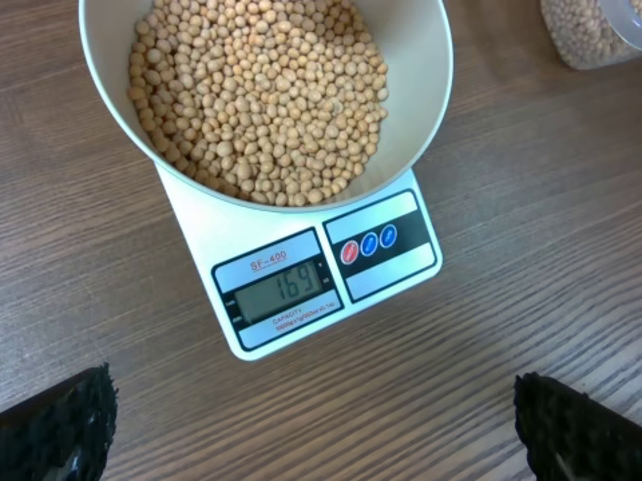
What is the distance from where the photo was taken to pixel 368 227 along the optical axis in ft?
0.917

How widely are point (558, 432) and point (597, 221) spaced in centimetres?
32.6

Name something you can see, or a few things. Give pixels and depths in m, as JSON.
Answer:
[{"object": "bare wooden counter", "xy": [4, 241], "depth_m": 0.246}, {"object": "grey display", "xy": [285, 287], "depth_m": 0.264}]

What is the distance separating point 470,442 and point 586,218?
200 millimetres

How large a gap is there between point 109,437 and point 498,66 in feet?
1.186

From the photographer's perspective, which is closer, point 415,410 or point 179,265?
point 179,265

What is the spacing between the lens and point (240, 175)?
0.215 meters

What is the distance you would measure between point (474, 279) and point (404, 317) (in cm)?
6.2

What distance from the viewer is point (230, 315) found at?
25.6 cm

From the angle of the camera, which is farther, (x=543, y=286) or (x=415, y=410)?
(x=543, y=286)

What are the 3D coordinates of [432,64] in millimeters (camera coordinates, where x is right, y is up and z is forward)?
(57, 90, 222)

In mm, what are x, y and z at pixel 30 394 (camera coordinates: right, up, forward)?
(-161, -85, 240)

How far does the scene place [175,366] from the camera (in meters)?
0.260

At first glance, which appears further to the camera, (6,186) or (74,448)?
(6,186)

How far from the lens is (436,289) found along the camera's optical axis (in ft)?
1.010

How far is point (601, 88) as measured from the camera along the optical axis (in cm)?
36.7

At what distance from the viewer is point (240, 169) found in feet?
0.705

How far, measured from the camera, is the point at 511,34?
0.351m
